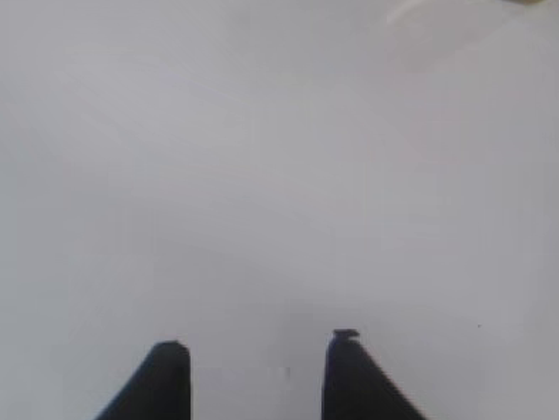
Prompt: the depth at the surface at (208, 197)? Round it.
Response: 30 cm.

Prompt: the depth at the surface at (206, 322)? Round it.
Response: 30 cm.

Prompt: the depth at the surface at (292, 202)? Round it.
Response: 30 cm.

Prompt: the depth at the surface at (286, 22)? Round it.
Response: 30 cm.

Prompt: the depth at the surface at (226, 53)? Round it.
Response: 30 cm.

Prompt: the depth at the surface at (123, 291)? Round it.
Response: 30 cm.

